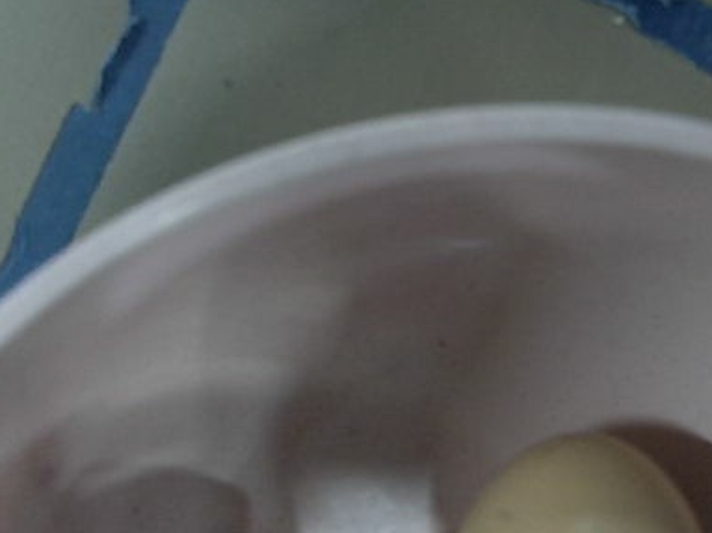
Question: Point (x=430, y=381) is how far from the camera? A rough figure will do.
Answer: Roughly 6 inches from the viewpoint.

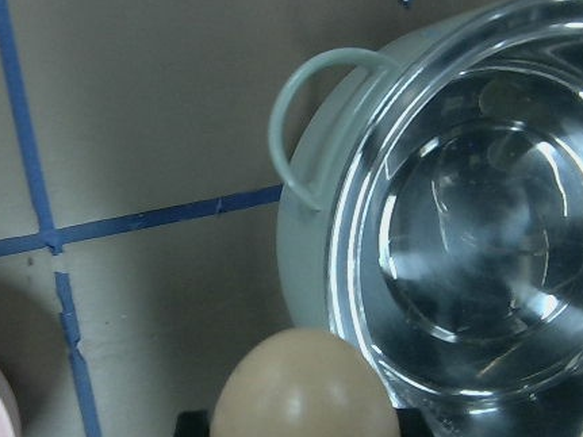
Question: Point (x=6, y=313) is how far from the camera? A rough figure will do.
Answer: Roughly 14 inches from the viewpoint.

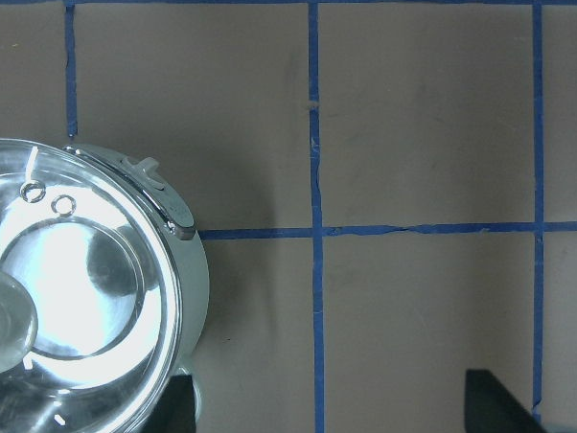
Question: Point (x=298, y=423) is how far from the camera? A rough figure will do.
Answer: Roughly 18 inches from the viewpoint.

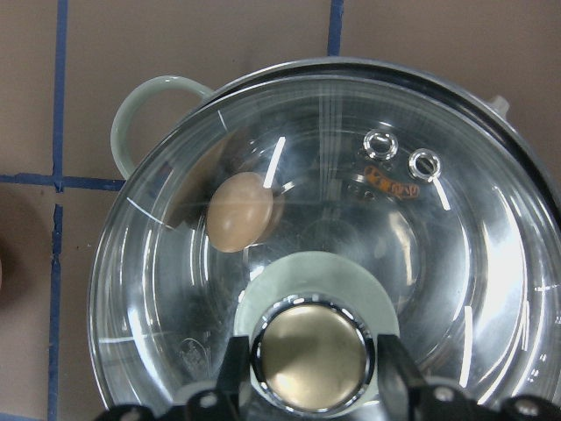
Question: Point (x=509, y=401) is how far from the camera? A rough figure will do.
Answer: Roughly 4 inches from the viewpoint.

